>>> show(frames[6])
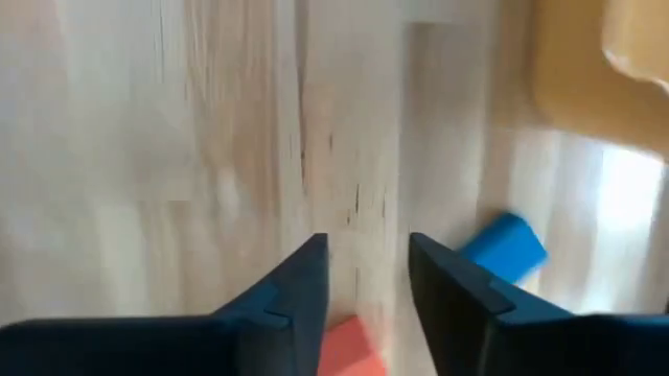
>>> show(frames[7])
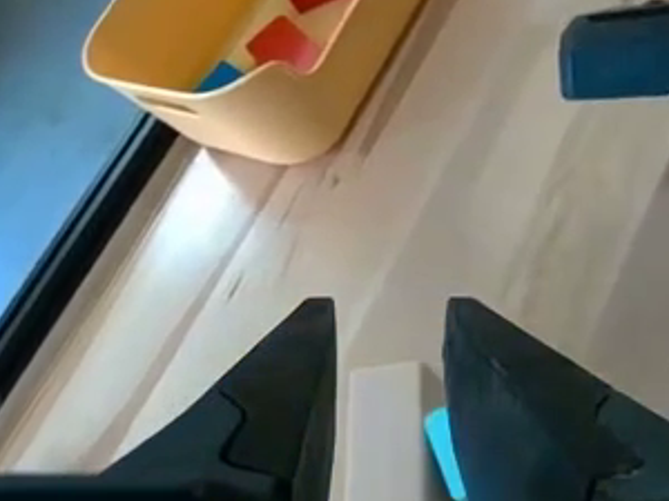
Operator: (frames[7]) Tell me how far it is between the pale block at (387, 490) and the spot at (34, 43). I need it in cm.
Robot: 272.2
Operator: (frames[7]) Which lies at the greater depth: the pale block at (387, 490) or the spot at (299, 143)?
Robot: spot at (299, 143)
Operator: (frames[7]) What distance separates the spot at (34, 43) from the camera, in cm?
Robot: 258.1
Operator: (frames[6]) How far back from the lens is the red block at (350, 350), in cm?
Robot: 16.2
